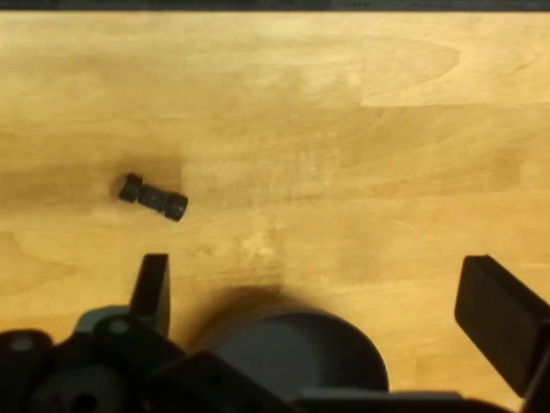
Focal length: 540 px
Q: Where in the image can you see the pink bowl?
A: I can't tell, because I don't see any pink bowl.
